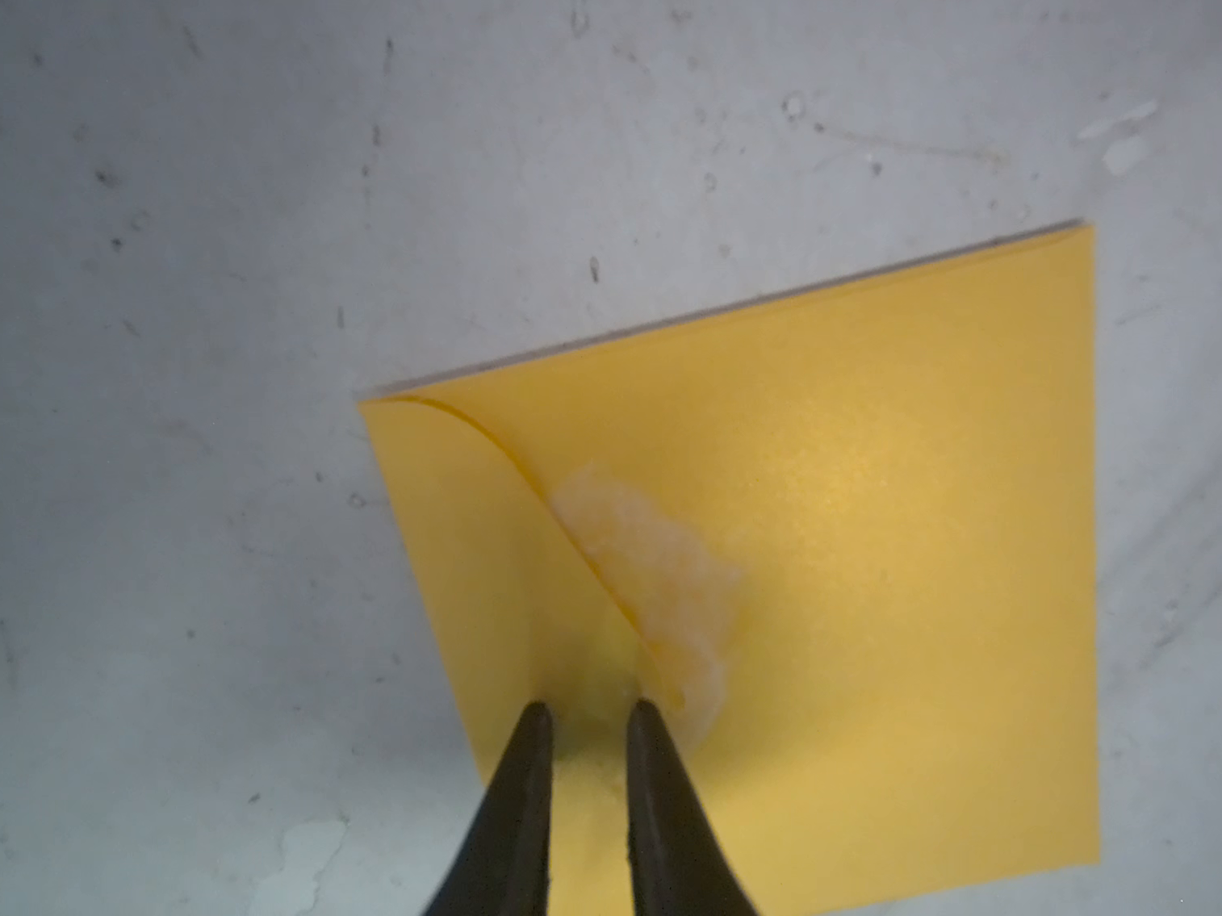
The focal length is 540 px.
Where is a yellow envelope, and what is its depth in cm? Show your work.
Location: (758, 514)
Edges: (455, 694), (1092, 541)
Size in the image = √((1092 − 455)² + (694 − 541)²) = 655 px
Real size ≈ 11.0 cm
Distance from the camera = focal length × real size ÷ size in the image = 540 × 11.0 ÷ 655 = 9.1 cm
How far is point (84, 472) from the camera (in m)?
0.09
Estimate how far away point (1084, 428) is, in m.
0.09
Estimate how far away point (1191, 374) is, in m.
0.08
